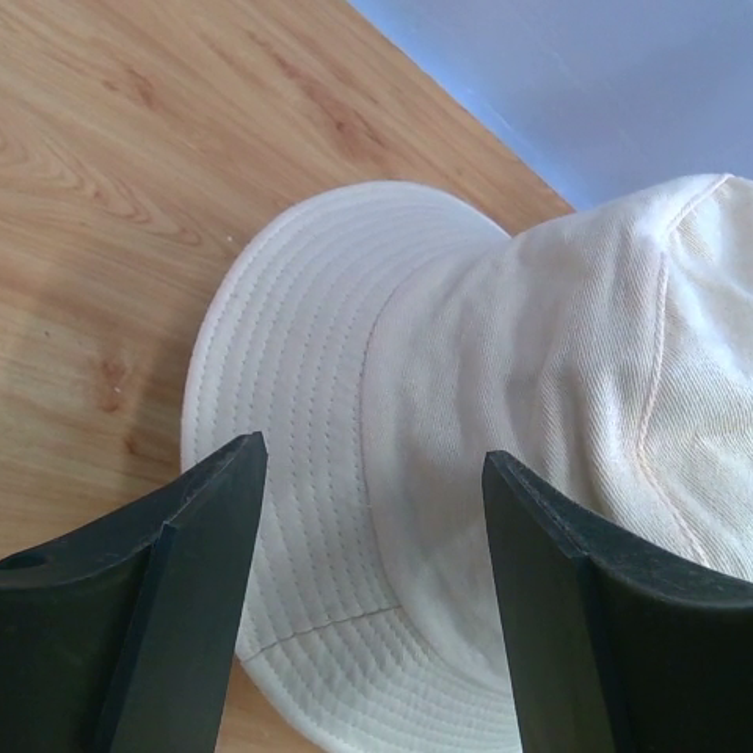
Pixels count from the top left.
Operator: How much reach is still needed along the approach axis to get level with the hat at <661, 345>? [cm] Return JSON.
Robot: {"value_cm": 1.5}
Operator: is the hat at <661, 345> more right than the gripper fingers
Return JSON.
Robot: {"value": true}
